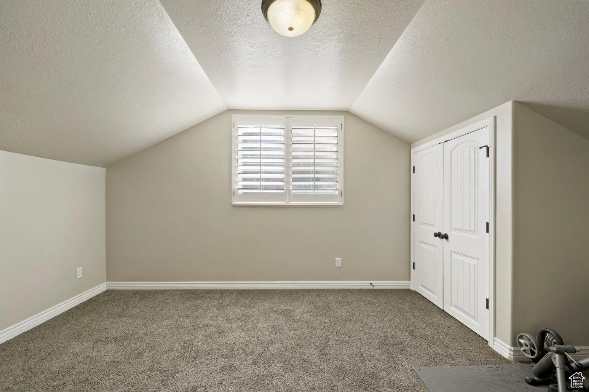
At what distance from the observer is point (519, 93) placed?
6.80 ft

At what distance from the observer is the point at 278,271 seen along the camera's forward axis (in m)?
3.87

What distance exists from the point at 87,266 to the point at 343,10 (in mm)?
3960

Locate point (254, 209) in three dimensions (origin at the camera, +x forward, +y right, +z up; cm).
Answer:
(388, -56, -19)

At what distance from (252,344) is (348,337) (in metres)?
0.86

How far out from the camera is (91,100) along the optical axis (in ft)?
7.60

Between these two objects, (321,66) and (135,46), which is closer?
(135,46)

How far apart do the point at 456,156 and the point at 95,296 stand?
4.61 m

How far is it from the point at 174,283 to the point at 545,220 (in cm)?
413

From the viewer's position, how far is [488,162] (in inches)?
95.0

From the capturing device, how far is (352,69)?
8.58 ft

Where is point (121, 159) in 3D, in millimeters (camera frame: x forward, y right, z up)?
(3779, -2362, 503)

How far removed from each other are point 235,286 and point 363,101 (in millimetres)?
2980

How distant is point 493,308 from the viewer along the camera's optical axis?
2.34m

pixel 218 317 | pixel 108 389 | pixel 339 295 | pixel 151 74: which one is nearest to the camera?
pixel 108 389

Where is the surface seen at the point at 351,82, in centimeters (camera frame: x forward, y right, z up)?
(291, 60, 120)

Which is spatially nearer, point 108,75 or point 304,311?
point 108,75

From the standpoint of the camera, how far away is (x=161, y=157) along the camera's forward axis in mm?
3832

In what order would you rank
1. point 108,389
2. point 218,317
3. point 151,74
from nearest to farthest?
1. point 108,389
2. point 151,74
3. point 218,317

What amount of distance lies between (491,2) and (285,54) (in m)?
1.44

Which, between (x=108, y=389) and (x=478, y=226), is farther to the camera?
(x=478, y=226)

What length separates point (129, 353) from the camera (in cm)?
226

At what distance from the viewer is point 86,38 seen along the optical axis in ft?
5.71
